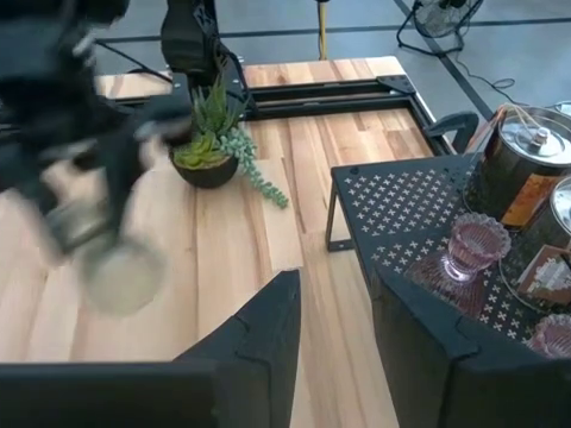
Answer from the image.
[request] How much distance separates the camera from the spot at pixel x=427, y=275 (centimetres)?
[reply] 32.7 centimetres
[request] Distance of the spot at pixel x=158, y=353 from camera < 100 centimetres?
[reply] yes
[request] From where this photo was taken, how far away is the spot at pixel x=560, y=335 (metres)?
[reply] 0.199 metres
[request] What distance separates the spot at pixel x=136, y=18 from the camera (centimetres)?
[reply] 276.6 centimetres
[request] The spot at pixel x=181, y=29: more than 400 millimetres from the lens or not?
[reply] yes
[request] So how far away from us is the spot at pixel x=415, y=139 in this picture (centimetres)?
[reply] 65.9 centimetres
